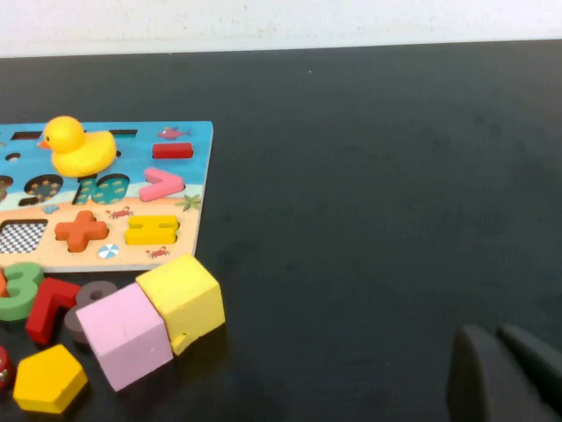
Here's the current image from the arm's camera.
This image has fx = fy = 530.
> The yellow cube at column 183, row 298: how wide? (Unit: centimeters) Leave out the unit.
3.5
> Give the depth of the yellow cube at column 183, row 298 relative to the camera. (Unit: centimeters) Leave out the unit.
28.3
